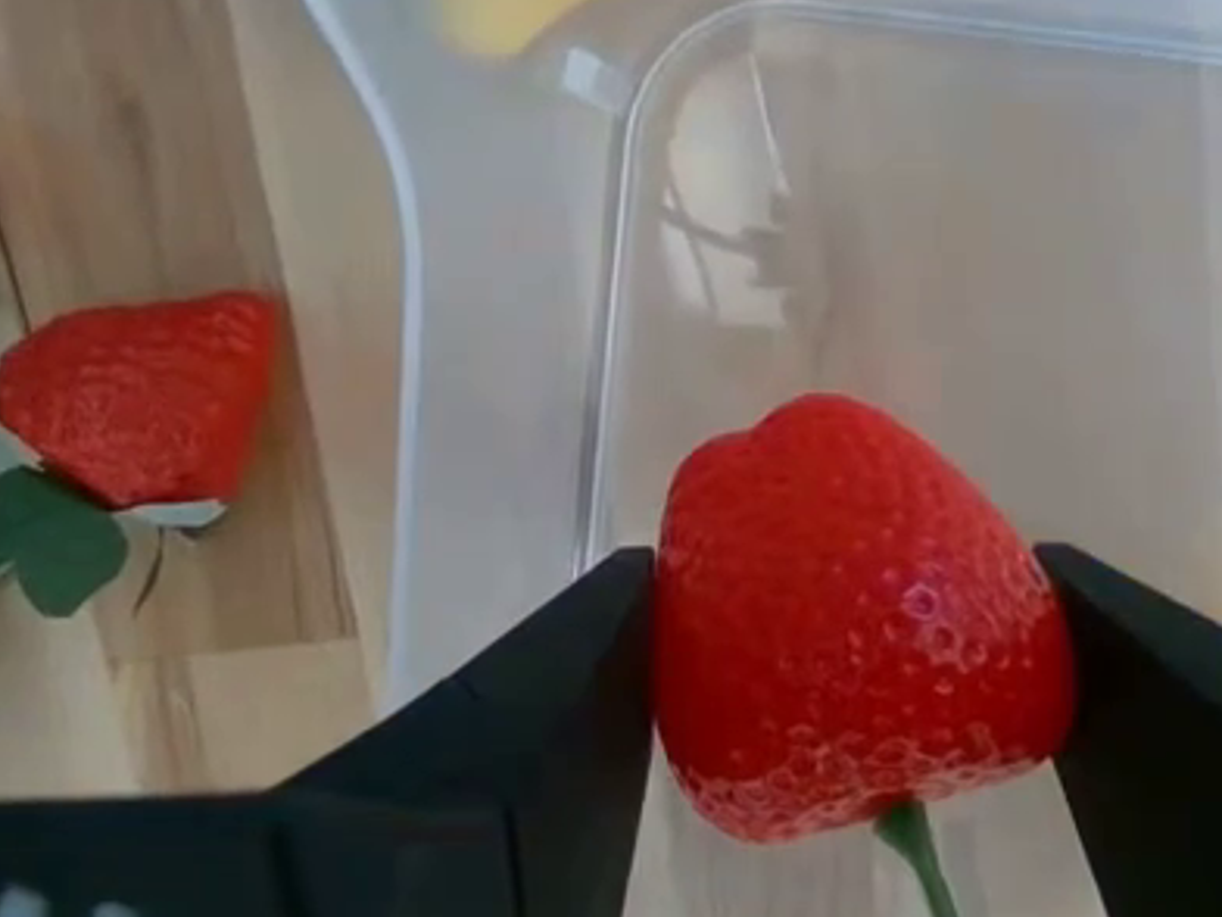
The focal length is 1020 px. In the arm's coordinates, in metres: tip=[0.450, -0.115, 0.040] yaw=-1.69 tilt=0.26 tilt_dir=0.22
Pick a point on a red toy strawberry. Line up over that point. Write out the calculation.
Red toy strawberry: at (855, 619)
Spot straight below the gripper: (858, 587)
Gap right in the image ≈ 0.000 m
Gap up in the image ≈ 0.004 m
Image right, in the arm's axes = (cos(yaw), sin(yaw)) = (cos(-1.69), sin(-1.69)) = (-0.119, -0.993)
Image up, in the arm's axes = (-sin(yaw), cos(yaw)) = (0.993, -0.119)
Move = gap right × image right + gap up × image up = 0.000 × (-0.119, -0.993) + 0.004 × (0.993, -0.119) = (0.004, 0.000) m
Goal = tip + move = (0.450, -0.115) + (0.004, 0.000) = (0.454, -0.115) m
Distance to move = √(0.004² + 0.000²) = 0.004 m
Already lined up (within 0.02 m)? 0.004 < 0.02, so yes
